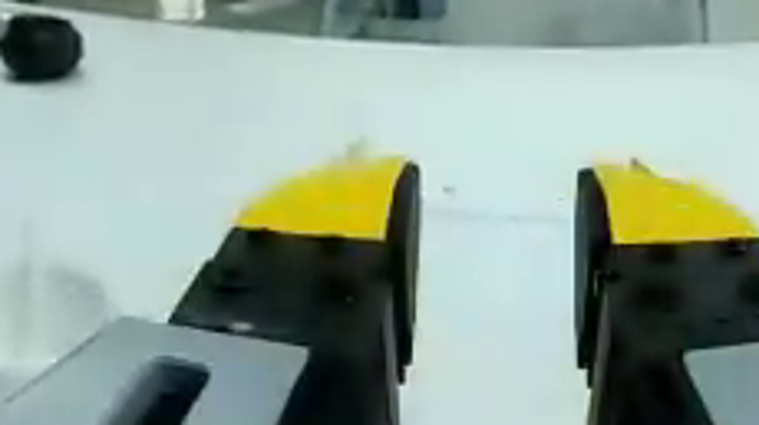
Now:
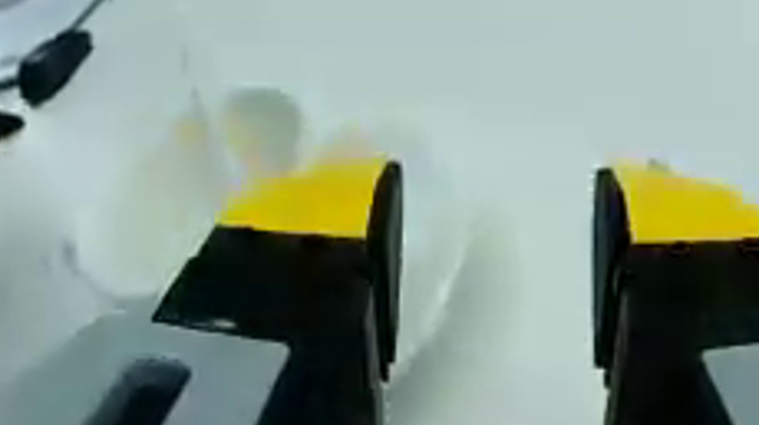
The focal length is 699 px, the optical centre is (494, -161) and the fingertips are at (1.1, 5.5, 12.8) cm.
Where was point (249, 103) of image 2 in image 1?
[67, 283]
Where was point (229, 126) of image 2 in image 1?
[47, 296]
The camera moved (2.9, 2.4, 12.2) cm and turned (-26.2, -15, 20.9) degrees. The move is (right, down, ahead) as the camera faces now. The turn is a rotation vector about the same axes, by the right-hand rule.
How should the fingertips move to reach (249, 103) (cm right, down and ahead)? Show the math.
In image 1: (67, 283)
Lens distortion: too large to triangulate
Estimated depth ~ 22.9 cm
Right of the camera ~ -8.9 cm
Down from the camera ~ 9.6 cm
From the fingertips = (right, down, depth) - fingertips = (-8.9, 9.6, 22.9) - (1.1, 5.5, 12.8) = (-10.0, 4.1, 10.1) cm
Between the fingers? no
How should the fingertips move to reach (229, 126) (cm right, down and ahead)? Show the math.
In image 1: (47, 296)
Lens distortion: too large to triangulate
Estimated depth ~ 22.7 cm
Right of the camera ~ -9.7 cm
Down from the camera ~ 10.6 cm
From the fingertips = (right, down, depth) - fingertips = (-9.7, 10.6, 22.7) - (1.1, 5.5, 12.8) = (-10.8, 5.1, 9.9) cm
Between the fingers? no
